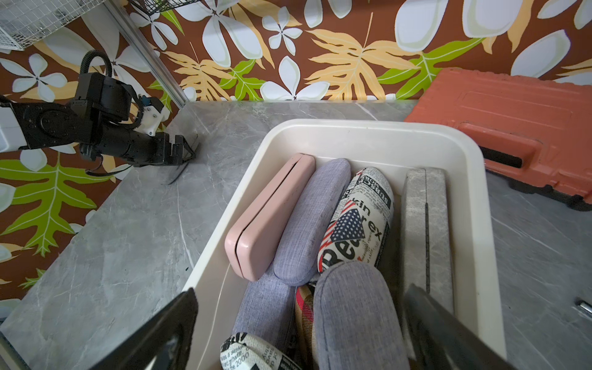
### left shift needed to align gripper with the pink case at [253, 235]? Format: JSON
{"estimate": true}

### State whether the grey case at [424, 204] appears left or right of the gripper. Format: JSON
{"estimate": "right"}

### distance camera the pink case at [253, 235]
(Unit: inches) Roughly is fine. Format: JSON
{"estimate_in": 8}

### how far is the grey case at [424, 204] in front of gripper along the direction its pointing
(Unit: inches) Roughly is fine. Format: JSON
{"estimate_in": 4}

